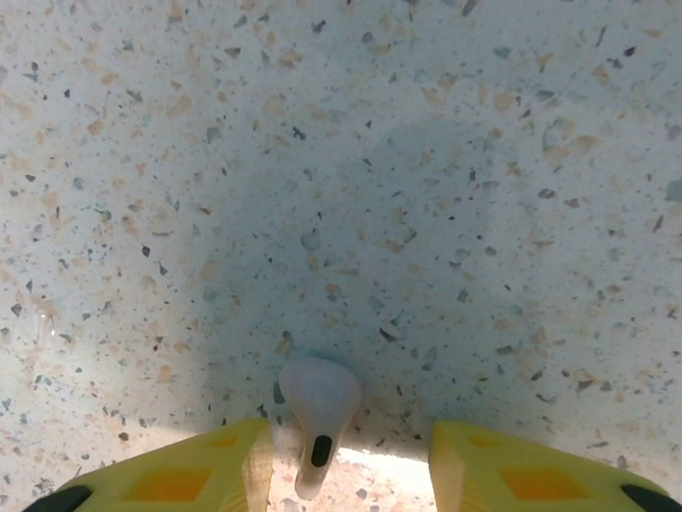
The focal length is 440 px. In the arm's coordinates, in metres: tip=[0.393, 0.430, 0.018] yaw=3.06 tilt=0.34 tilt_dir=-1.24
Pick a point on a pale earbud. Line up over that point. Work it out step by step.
Pale earbud: at (317, 417)
Going straight down, the gripper lands at: (352, 435)
Offset right in the image ≈ -0.005 m
Offset up in the image ≈ 0.009 m
Image right, in the arm's axes = (cos(yaw), sin(yaw)) = (cos(3.06), sin(3.06)) = (-0.997, 0.082)
Image up, in the arm's axes = (-sin(yaw), cos(yaw)) = (-0.082, -0.997)
Move = offset right × image right + offset up × image up = -0.005 × (-0.997, 0.082) + 0.009 × (-0.082, -0.997) = (0.004, -0.009) m
Goal = tip + move = (0.393, 0.430) + (0.004, -0.009) = (0.397, 0.421) m
Distance to move = √(0.004² + (-0.009)²) = 0.010 m
Lined up already (within 0.02 m)? 0.010 < 0.02, so yes
